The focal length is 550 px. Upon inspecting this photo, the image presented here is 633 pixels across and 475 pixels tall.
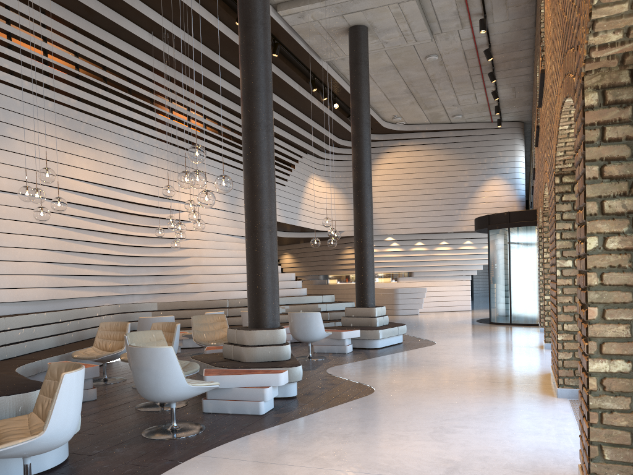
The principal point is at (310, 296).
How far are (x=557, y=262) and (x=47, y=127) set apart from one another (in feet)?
22.7

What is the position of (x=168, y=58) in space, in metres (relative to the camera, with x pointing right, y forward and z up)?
(-2.61, 10.03, 4.38)

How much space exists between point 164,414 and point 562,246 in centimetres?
422

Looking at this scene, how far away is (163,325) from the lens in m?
7.11

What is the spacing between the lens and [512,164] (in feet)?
57.3

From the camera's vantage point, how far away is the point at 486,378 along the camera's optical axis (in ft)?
21.6

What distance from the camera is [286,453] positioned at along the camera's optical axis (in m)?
3.93

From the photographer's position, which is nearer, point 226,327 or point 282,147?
point 226,327

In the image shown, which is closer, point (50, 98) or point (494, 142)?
point (50, 98)

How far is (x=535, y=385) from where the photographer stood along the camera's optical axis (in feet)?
19.9

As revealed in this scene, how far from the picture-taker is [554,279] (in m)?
5.60

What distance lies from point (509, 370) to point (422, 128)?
12193 millimetres

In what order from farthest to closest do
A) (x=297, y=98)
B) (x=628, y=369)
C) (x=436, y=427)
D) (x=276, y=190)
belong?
(x=276, y=190)
(x=297, y=98)
(x=436, y=427)
(x=628, y=369)

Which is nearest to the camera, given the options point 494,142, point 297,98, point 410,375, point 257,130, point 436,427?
point 436,427

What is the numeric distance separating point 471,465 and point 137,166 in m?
7.96

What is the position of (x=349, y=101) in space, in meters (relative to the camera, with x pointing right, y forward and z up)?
(1.04, 14.38, 5.15)

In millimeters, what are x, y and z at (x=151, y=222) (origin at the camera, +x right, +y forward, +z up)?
(-2964, 10199, 1387)

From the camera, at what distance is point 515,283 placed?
1325 cm

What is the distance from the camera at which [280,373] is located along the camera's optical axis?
523cm

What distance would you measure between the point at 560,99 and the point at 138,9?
23.1 feet

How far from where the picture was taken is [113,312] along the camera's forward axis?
10152mm

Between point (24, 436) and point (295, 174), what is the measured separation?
1359 cm

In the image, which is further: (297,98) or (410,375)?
(297,98)
